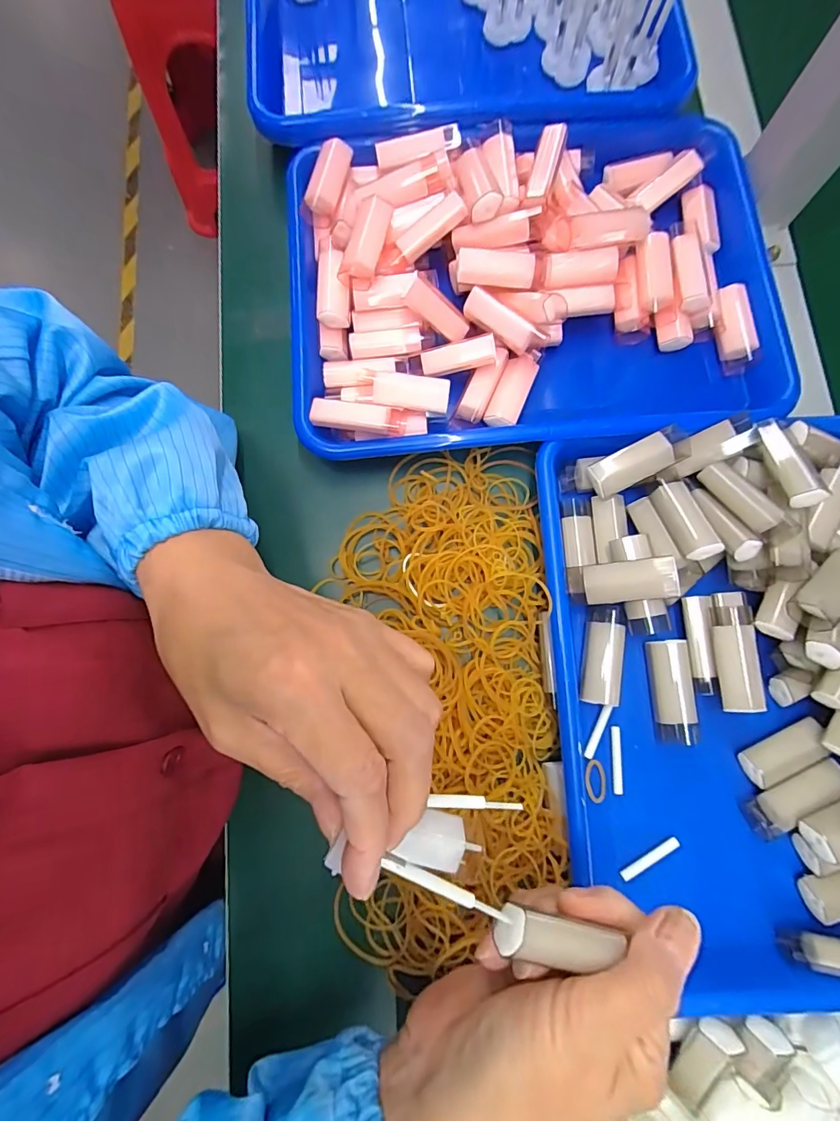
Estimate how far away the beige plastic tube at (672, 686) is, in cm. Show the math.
Edge pixels: (665, 640), (679, 743)
True size ≈ 6.4 cm
Apparent size = sqrt((679 - 665)^2 + (743 - 640)^2) = 104 px
Focal length ≈ 470 px
Depth = focal length * true size / apparent size = 470 * 6.4 / 104 = 28.9 cm
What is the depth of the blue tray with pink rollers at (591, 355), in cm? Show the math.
Edge pixels: (288, 313), (769, 268)
True size ≈ 33.6 cm
Apparent size = sqrt((769 - 288)^2 + (313 - 268)^2) = 483 px
Depth = focal length * true size / apparent size = 470 * 33.6 / 483 = 32.7 cm
